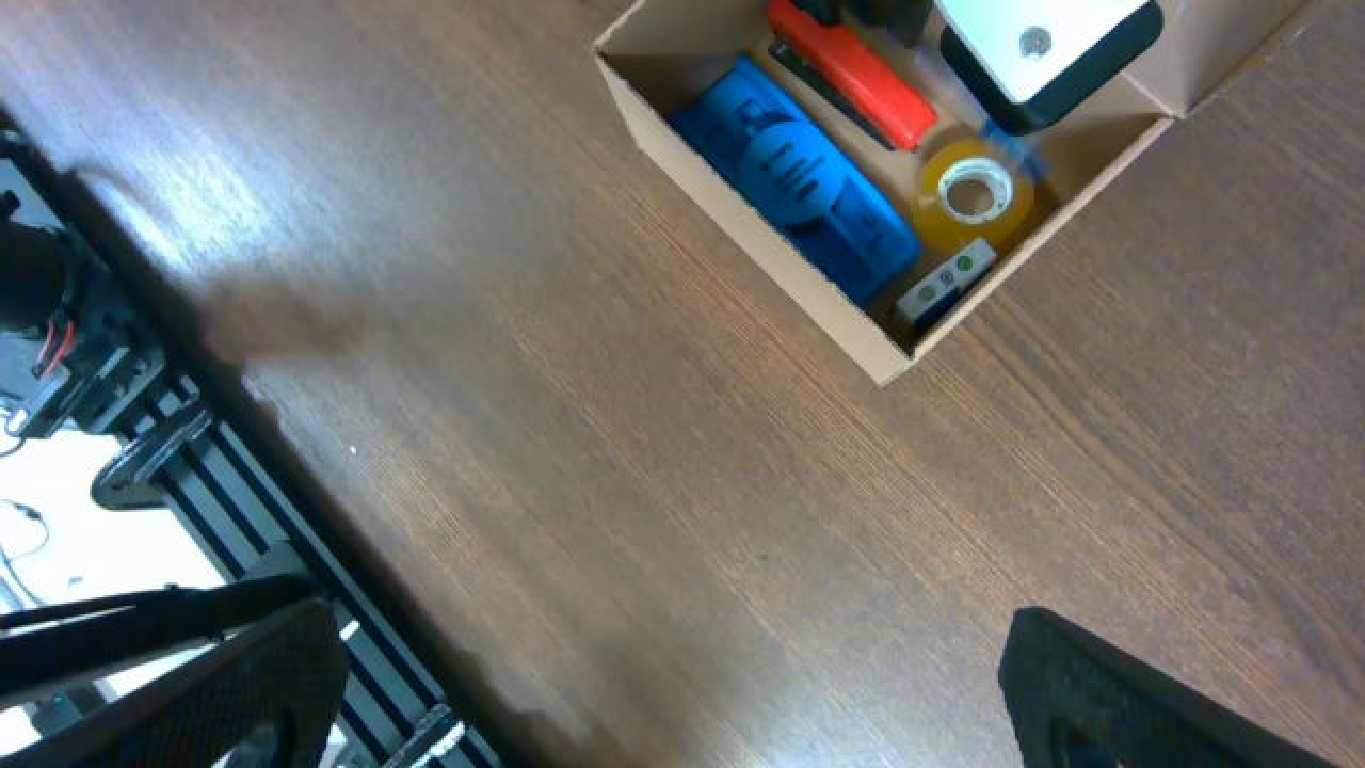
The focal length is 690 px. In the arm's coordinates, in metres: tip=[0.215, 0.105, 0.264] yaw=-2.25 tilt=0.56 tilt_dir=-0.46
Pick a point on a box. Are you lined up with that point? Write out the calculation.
Box: at (666, 52)
Where the gripper would land: (746, 507)
Error right in the picture ≈ -0.036 m
Error up in the picture ≈ 0.223 m
Picture right, in the arm's axes = (cos(yaw), sin(yaw)) = (cos(-2.25), sin(-2.25)) = (-0.628, -0.778)
Picture up, in the arm's axes = (-sin(yaw), cos(yaw)) = (0.778, -0.628)
Move = error right × picture right + error up × picture up = -0.036 × (-0.628, -0.778) + 0.223 × (0.778, -0.628) = (0.196, -0.112) m
Goal = tip + move = (0.215, 0.105) + (0.196, -0.112) = (0.411, -0.007) m
Length of the move = √(0.196² + (-0.112)²) = 0.226 m
Lined up (within 0.02 m)? 0.226 ≥ 0.02, so no
